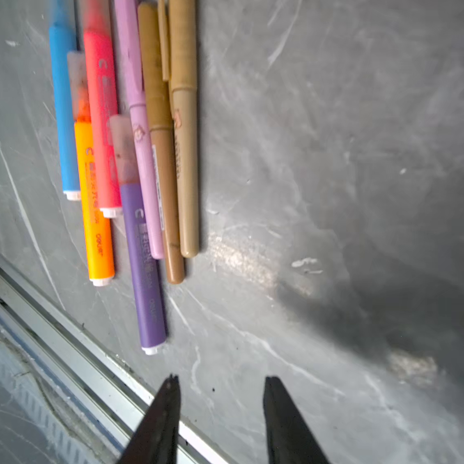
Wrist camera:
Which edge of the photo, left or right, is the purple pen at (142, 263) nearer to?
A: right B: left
B
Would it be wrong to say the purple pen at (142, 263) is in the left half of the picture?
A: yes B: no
B
